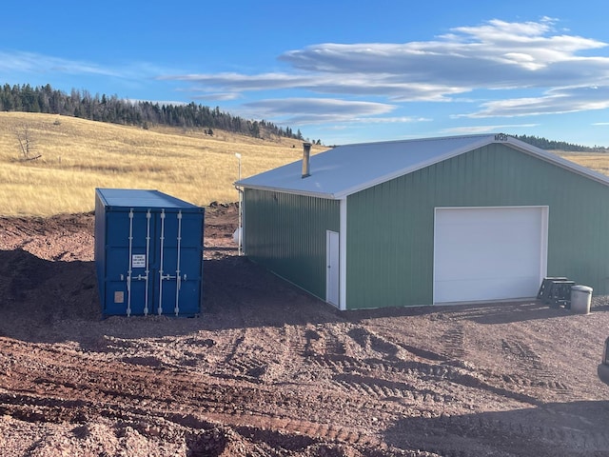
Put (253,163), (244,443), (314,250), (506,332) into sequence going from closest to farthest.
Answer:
(244,443)
(506,332)
(314,250)
(253,163)

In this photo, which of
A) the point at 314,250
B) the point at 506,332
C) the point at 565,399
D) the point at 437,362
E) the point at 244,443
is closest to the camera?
the point at 244,443

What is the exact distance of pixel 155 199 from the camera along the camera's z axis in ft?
57.0

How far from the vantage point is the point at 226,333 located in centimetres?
1332

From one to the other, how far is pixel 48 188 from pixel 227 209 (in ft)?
31.7

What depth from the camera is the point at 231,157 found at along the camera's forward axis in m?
65.1

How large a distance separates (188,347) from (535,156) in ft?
31.3

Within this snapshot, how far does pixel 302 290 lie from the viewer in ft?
58.4

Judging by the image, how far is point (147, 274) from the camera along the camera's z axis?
1430 cm

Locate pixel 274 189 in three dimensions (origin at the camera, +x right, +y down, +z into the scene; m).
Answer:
(-0.84, -1.08, 19.80)

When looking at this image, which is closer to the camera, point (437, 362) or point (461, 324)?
point (437, 362)

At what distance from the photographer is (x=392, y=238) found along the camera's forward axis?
1559 centimetres

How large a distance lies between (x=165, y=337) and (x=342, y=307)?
4132mm

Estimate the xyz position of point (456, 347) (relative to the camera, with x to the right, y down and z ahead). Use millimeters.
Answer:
(2674, 2104, 12398)

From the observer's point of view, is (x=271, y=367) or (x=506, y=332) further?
(x=506, y=332)

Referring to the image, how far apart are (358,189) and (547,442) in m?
8.12

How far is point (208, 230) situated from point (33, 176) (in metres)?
14.7

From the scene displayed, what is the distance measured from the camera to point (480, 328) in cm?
1385

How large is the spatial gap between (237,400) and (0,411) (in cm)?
282

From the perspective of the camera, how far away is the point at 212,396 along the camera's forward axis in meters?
9.24

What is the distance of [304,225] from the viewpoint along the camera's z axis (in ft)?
57.8

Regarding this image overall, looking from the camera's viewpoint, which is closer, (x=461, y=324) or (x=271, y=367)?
(x=271, y=367)

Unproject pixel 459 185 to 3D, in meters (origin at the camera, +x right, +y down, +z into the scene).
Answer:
(3.53, -0.99, 16.08)
